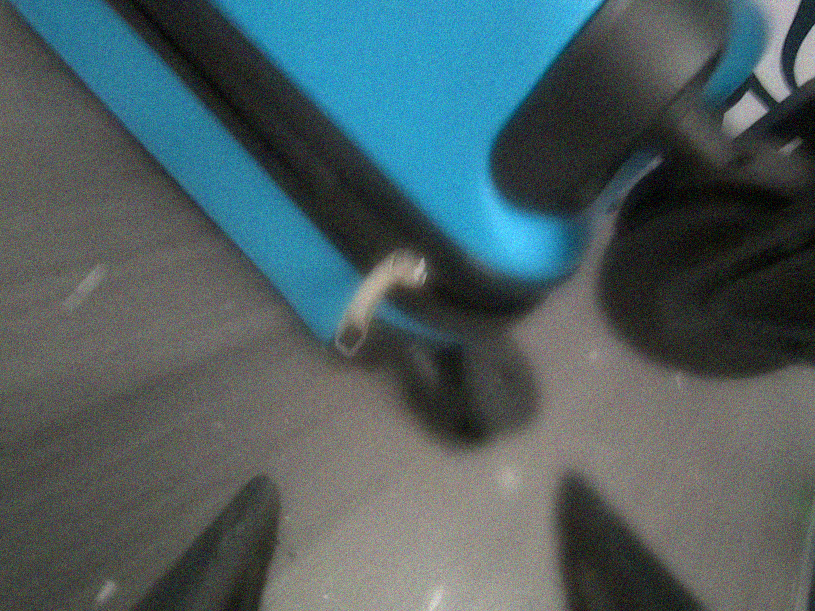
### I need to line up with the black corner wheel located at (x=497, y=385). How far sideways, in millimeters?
right: 50 millimetres

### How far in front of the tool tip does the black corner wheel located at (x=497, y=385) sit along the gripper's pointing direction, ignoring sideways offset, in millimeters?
~110 millimetres

